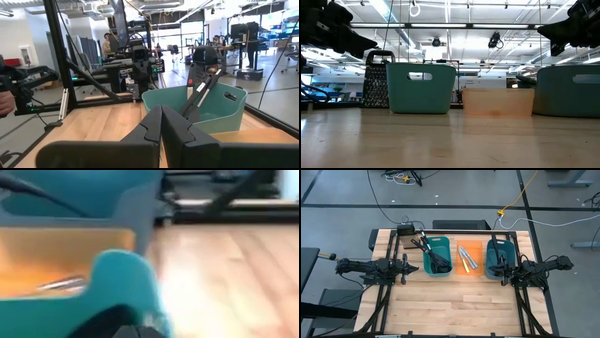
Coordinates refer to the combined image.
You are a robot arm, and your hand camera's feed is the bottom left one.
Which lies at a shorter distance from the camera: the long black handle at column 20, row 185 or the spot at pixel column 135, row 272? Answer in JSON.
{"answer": "spot at pixel column 135, row 272"}

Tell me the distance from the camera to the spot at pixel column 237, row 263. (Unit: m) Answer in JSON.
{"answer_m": 0.605}

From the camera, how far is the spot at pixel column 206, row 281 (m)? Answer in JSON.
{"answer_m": 0.542}

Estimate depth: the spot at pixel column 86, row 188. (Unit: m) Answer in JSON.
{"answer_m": 0.654}

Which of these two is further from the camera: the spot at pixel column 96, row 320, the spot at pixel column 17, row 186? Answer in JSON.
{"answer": "spot at pixel column 17, row 186"}

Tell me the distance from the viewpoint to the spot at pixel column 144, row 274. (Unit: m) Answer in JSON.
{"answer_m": 0.285}

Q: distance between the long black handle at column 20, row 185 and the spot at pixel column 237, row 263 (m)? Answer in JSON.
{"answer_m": 0.365}

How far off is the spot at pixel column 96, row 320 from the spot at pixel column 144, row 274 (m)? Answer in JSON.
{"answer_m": 0.063}

